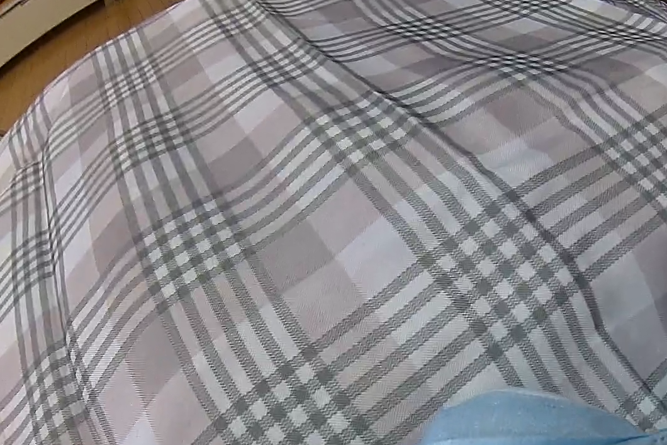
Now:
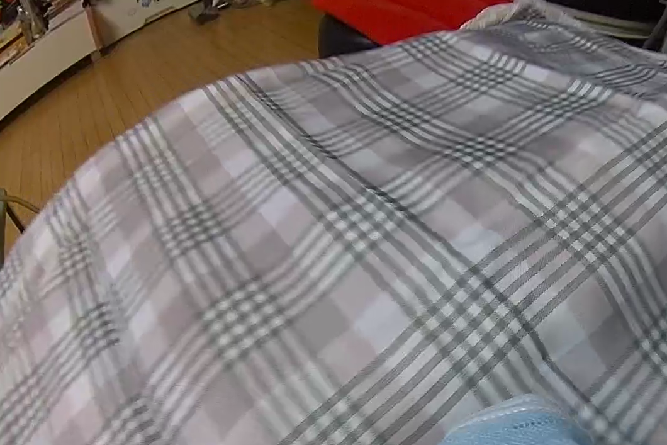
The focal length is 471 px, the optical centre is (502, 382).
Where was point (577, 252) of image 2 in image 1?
[646, 192]
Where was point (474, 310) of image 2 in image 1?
[508, 250]
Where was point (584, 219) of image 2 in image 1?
[654, 155]
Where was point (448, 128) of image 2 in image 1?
[482, 43]
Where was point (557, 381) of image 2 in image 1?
[611, 360]
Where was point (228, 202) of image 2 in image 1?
[201, 109]
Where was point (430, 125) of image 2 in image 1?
[459, 39]
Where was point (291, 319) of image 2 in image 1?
[252, 247]
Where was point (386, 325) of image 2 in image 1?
[381, 260]
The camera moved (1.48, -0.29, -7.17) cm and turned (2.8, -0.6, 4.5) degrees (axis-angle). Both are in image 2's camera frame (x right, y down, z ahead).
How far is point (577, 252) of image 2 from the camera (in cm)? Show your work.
Match in image 1: (646, 192)
Lens distortion: too large to triangulate
Estimated depth ~ 25.6 cm
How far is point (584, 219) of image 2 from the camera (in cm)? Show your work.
Match in image 1: (654, 155)
Lens distortion: too large to triangulate
Estimated depth ~ 26.4 cm
